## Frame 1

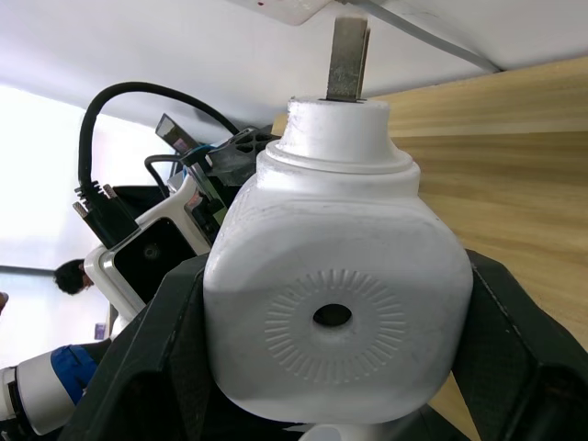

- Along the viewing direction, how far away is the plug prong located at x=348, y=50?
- 76 mm
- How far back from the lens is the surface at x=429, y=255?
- 70 mm
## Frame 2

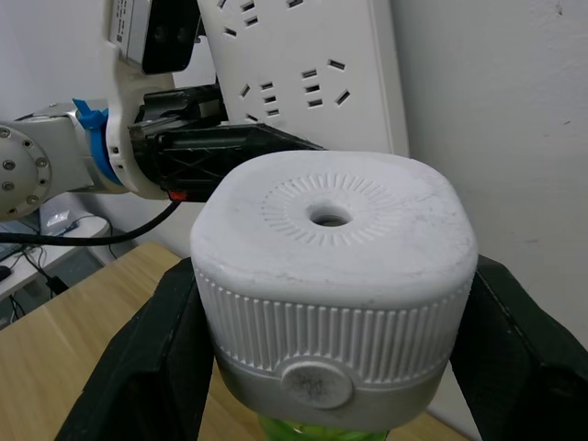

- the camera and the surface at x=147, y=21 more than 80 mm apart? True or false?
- true
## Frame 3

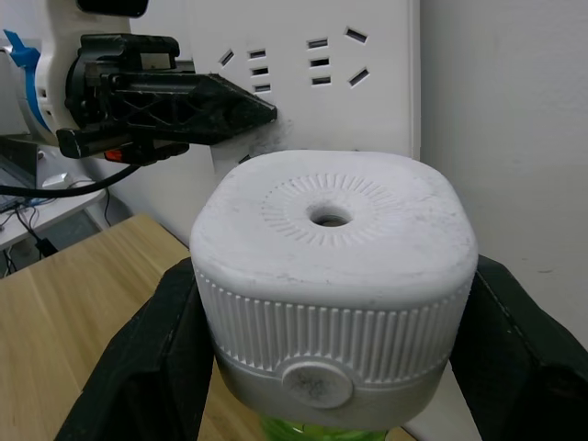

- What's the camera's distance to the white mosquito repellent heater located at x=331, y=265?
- 61 mm
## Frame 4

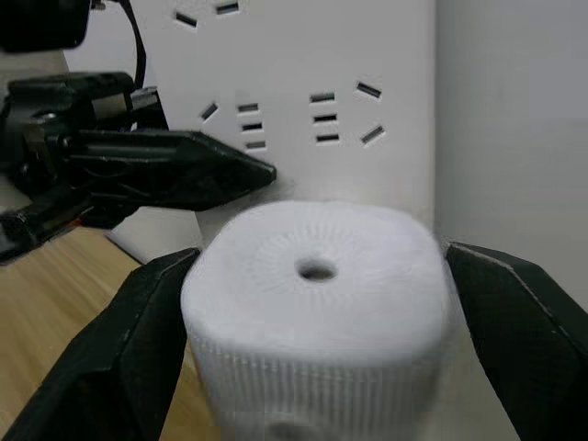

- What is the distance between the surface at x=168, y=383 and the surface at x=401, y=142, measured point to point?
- 93 mm
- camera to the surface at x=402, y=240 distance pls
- 91 mm
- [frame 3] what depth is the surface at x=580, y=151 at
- 127 mm
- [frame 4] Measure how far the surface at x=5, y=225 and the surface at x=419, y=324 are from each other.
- 119 mm
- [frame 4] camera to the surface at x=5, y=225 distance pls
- 107 mm
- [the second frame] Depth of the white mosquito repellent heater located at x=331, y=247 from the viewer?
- 66 mm
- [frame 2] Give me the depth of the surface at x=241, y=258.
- 63 mm
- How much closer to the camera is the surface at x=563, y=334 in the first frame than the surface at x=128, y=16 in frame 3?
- 113 mm
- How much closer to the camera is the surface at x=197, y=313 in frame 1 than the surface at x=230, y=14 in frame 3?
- 61 mm
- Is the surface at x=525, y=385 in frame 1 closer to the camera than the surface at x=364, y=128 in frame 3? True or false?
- true
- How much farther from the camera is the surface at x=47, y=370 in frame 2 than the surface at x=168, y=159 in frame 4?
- 389 mm
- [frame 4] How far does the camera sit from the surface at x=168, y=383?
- 73 mm
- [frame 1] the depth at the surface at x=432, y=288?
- 71 mm
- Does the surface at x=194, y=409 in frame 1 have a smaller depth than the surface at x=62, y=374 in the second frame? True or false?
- true
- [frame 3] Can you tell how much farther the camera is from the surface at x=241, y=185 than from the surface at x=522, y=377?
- 27 mm
